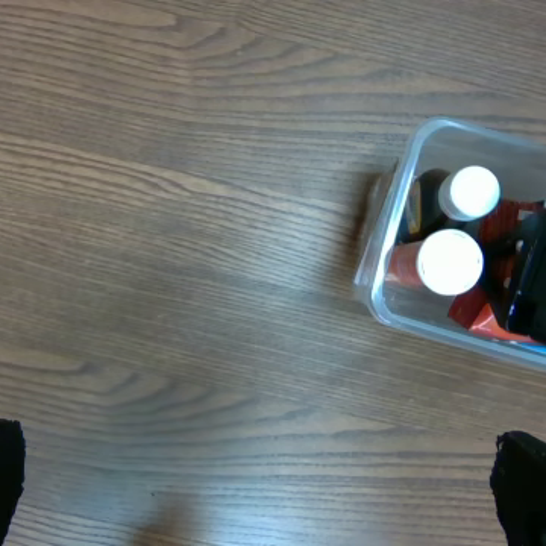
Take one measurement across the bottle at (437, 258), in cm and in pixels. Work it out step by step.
Physical size ≈ 3.2 cm
Endpoints: (430, 289), (444, 230)
Apparent size = √((444 − 430)² + (289 − 230)²) = 61 px
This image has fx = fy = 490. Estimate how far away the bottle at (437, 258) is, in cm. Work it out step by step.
Distance = focal length × physical size / apparent size = 490 × 3.2 / 61 = 25.7 cm
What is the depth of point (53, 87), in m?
0.386
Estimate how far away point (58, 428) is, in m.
0.385
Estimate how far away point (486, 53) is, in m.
0.404
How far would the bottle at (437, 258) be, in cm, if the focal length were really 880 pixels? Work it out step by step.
Distance = focal length × physical size / apparent size = 880 × 3.2 / 61 = 46.2 cm
